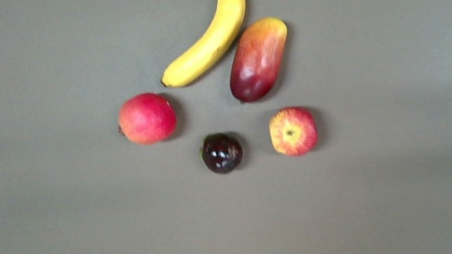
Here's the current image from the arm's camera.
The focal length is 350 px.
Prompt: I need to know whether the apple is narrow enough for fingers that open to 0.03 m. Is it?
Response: nope

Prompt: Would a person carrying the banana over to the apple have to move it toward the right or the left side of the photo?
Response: right

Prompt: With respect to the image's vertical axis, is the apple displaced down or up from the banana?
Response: down

